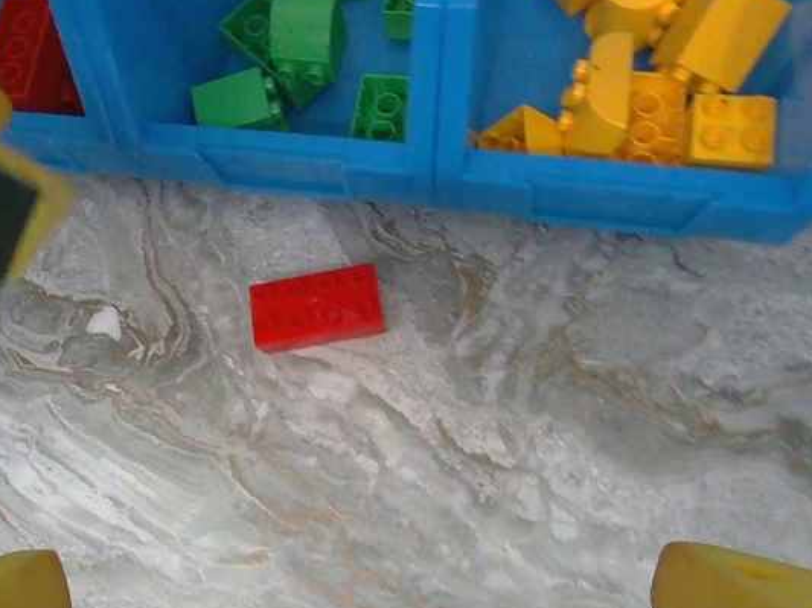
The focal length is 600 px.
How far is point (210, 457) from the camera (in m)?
0.299
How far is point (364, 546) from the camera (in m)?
0.277
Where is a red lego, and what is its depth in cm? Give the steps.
Location: (316, 308)
Endpoints: (252, 319), (380, 297)
Size in pixels = √((380 − 252)² + (319 − 297)²) = 130 px
True size ≈ 6.3 cm
Depth = focal length × true size / size in pixels = 600 × 6.3 / 130 = 29.1 cm
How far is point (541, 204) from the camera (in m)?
0.264
